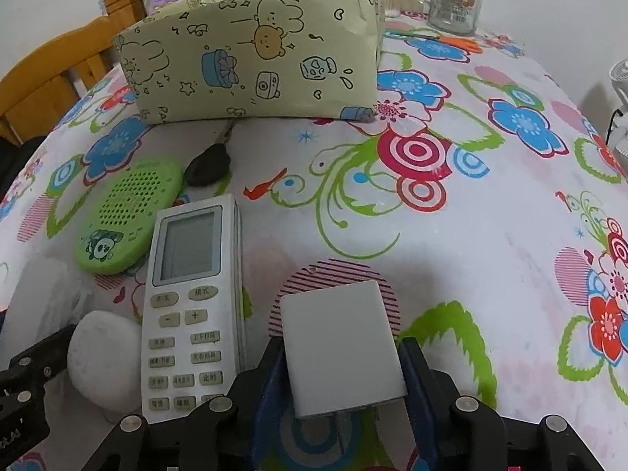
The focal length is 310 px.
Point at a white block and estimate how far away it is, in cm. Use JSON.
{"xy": [339, 348], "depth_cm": 10.3}
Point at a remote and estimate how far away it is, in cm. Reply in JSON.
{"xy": [190, 305], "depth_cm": 11.5}
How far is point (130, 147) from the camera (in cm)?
20.4
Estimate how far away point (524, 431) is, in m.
0.06
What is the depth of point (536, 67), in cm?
31.0
